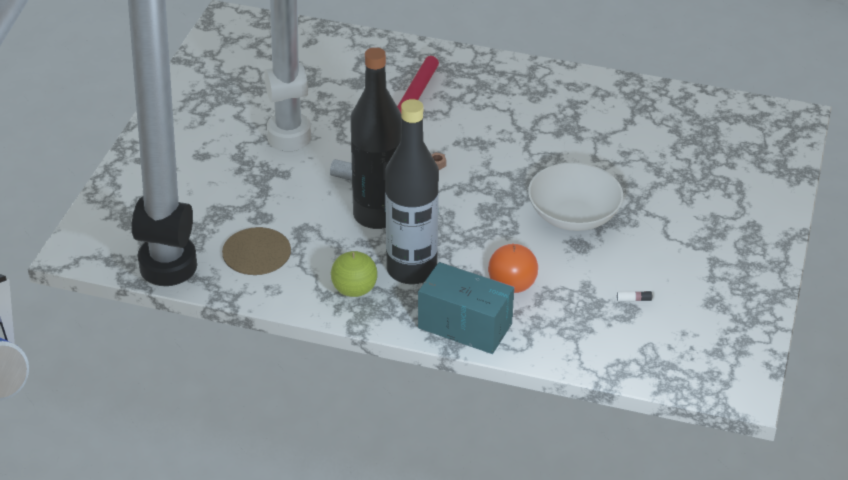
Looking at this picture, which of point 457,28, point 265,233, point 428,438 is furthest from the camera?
point 457,28

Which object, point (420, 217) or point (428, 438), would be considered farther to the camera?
point (428, 438)

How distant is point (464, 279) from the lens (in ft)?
7.697

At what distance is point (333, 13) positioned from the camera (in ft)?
15.155

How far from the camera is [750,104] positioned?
2.777 metres

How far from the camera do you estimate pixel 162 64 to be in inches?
87.99

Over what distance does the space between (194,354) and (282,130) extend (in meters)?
1.104

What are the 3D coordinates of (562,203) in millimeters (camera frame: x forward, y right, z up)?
(2579, 215, 57)

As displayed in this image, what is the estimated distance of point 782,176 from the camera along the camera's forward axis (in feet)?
8.653

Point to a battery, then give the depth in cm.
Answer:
(634, 296), 241.4 cm

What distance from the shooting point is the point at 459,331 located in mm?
2342

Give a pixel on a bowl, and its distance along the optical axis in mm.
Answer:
[575, 196], 2590 mm

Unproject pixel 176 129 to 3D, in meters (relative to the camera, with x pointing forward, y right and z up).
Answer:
(2.716, -0.405, 0.181)

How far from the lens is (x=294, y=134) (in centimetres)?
265.3

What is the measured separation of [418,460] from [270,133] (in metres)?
1.009

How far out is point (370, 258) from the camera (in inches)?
94.89

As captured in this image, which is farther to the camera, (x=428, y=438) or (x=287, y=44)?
(x=428, y=438)

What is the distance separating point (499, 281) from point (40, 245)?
1808mm

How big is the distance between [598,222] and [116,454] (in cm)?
137.7
